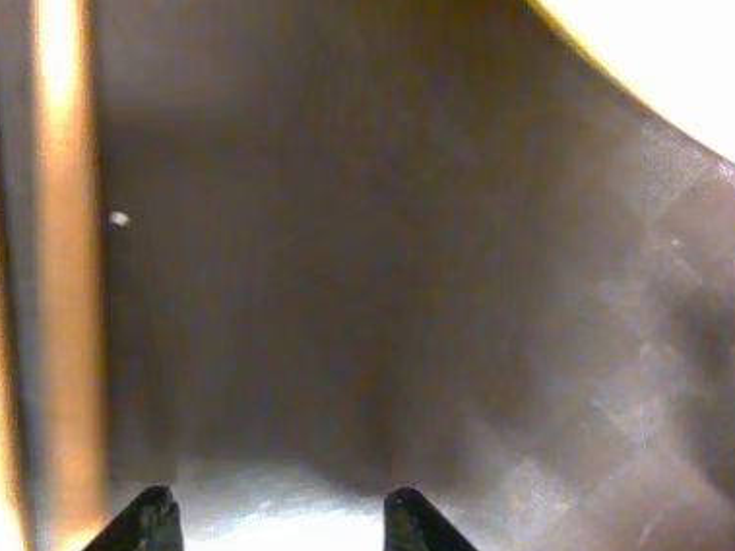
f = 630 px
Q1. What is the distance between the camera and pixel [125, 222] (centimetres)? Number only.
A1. 9.4

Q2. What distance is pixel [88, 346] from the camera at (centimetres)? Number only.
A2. 9.5

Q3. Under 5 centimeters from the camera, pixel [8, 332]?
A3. no

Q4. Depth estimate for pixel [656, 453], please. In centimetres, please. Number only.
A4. 11.0

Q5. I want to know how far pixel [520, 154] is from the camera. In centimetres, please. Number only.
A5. 10.0

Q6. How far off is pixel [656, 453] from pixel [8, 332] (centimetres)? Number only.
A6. 10.7

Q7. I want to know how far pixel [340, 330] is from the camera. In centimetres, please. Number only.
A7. 10.1

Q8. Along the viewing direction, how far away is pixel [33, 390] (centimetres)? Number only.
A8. 9.5

